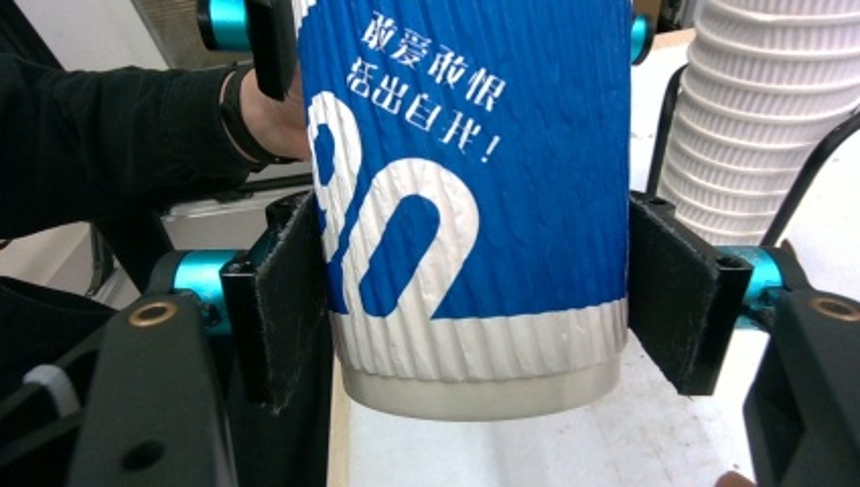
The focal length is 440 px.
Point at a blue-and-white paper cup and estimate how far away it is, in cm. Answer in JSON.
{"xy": [467, 94], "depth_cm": 7.2}
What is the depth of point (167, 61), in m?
2.309
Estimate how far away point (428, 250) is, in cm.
7.9
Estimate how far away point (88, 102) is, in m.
0.291
